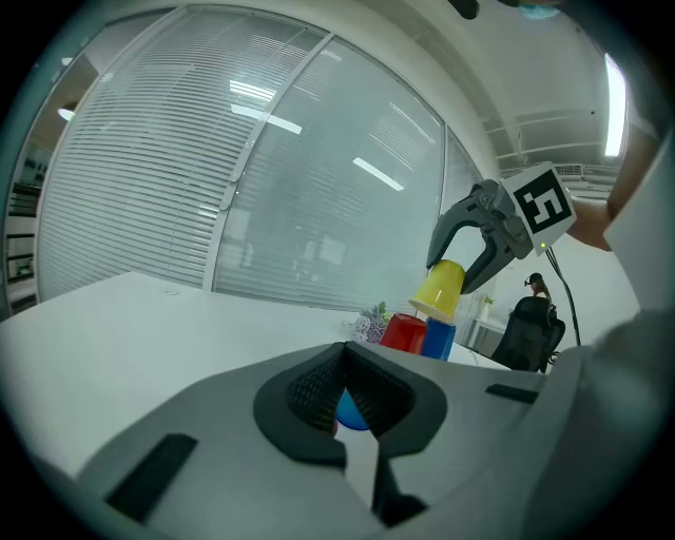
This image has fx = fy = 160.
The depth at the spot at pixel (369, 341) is 16.5 inches.
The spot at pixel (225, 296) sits 17.4 inches from the camera.
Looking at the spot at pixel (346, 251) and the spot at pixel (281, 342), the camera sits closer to the spot at pixel (281, 342).
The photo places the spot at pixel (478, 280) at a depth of 6.9 inches.
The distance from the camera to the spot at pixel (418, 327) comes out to 6.8 inches.
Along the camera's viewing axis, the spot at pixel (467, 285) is 7.3 inches out.
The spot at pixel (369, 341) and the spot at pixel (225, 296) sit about 18.3 inches from each other.
